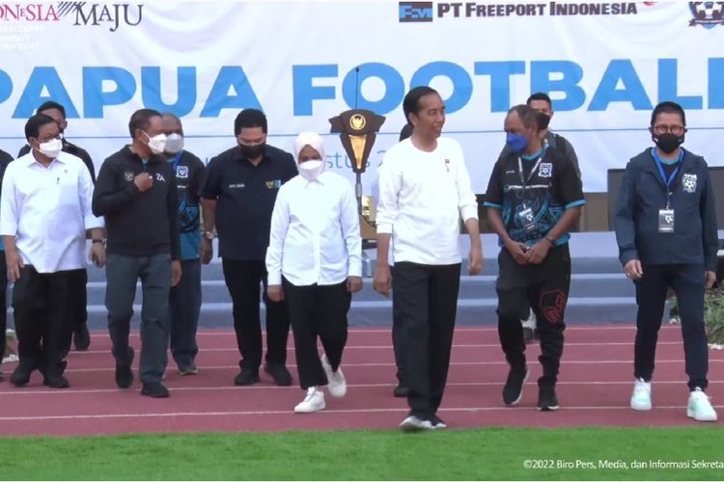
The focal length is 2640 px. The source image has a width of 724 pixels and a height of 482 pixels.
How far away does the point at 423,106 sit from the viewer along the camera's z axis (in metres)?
15.0

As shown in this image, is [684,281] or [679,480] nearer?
[679,480]

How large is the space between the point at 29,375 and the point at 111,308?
1.41 meters

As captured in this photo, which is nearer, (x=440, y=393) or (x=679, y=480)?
(x=679, y=480)

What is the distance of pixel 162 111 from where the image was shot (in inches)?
1121

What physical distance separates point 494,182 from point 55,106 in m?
6.04

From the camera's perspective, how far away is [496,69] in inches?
1125

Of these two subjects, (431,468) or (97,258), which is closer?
(431,468)

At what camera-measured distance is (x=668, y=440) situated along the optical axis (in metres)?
14.3

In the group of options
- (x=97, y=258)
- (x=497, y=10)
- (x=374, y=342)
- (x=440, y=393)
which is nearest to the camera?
(x=440, y=393)

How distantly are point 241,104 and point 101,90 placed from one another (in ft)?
4.98

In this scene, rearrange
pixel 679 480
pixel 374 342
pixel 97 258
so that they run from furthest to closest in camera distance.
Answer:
pixel 374 342
pixel 97 258
pixel 679 480

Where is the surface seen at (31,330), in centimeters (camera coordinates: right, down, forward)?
(-233, 63, 1863)

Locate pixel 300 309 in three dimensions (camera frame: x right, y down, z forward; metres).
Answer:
(-0.38, 0.43, 16.39)

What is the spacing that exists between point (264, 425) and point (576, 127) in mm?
13538

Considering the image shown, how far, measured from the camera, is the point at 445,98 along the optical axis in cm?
2865

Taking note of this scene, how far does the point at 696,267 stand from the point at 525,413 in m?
1.40

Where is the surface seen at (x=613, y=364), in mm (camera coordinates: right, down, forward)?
(1945, 960, 20421)

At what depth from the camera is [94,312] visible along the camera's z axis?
25090 mm

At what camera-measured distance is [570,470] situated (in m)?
13.0

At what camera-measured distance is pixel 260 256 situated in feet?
60.4

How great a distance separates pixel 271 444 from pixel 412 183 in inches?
69.7

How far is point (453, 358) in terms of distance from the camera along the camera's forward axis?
21294mm
